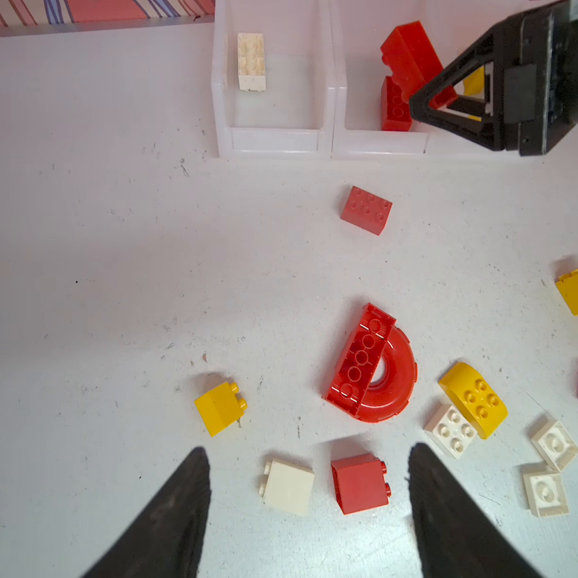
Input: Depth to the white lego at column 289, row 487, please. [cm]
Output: about 27.3 centimeters
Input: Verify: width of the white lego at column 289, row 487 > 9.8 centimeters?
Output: no
